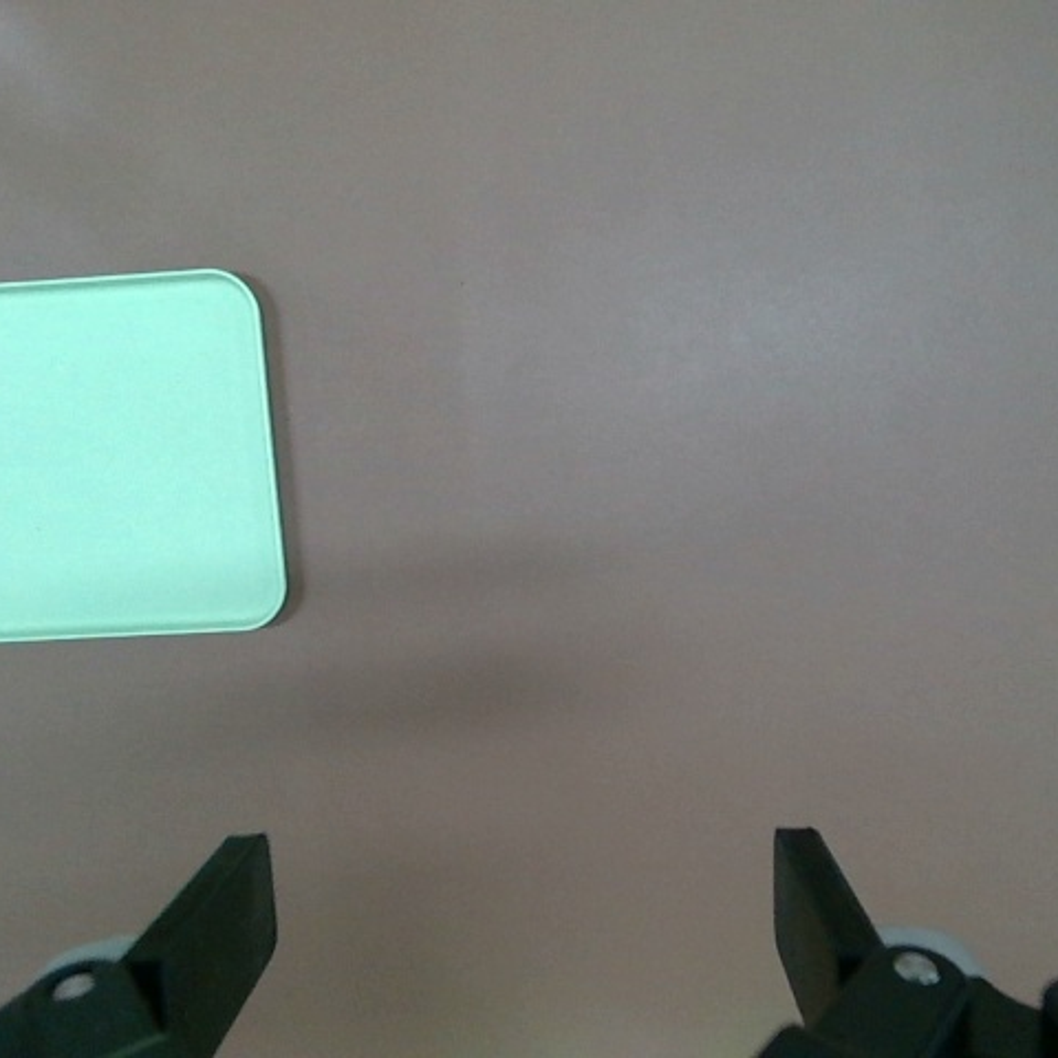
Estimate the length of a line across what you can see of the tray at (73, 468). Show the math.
Real size ≈ 26.5 cm
Edge pixels: (62, 281), (79, 636)
Size in pixels = sqrt((79 - 62)^2 + (636 - 281)^2) = 355 px
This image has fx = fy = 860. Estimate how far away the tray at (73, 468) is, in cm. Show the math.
Distance from the camera = focal length * real size / size in pixels = 860 * 26.5 / 355 = 64.2 cm
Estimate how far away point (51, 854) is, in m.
0.675
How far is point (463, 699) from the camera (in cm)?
64.7
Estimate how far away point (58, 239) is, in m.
0.617
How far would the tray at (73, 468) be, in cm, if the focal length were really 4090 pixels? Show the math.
Distance from the camera = focal length * real size / size in pixels = 4090 * 26.5 / 355 = 305.3 cm
